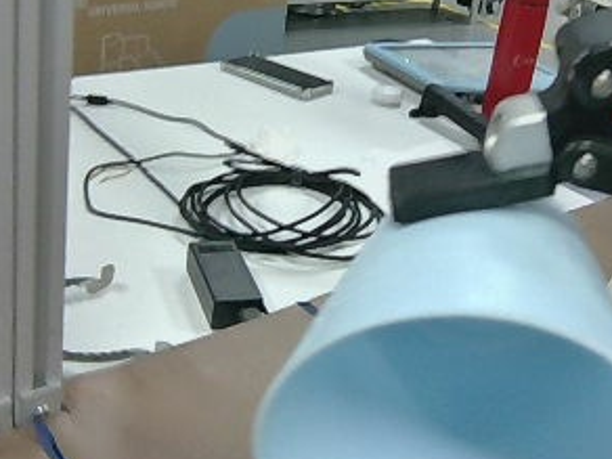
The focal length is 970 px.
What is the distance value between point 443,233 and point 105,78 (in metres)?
1.218

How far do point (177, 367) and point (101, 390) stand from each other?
5.5cm

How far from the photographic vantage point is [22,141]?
519 millimetres

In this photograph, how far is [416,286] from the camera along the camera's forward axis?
0.195 m

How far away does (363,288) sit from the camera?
0.209 metres

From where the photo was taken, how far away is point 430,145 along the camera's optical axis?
1.311m

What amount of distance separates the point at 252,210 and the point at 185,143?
0.210 m

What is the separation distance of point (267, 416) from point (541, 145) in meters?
0.085

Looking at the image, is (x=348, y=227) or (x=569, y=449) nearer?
(x=569, y=449)

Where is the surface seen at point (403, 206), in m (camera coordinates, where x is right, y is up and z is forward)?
(0.022, 0.005, 0.222)

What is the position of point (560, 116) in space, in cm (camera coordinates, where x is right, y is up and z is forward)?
(5.7, 2.5, 21.3)

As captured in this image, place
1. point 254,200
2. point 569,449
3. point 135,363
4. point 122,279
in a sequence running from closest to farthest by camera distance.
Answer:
point 569,449 < point 135,363 < point 122,279 < point 254,200

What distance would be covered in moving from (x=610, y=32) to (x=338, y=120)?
45.07 inches

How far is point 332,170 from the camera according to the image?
1171mm

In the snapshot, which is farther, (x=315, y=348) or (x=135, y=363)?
(x=135, y=363)

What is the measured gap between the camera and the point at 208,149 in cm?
120.2

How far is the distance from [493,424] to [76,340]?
635 millimetres

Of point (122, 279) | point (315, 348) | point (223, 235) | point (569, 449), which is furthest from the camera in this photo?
point (223, 235)

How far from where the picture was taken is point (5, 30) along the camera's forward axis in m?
0.486

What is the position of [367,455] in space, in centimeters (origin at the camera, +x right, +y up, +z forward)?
(1.5, -5.3, 23.1)

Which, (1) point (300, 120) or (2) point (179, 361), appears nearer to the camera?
(2) point (179, 361)

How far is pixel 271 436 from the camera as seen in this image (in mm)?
214

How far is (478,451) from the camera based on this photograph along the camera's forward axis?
235mm
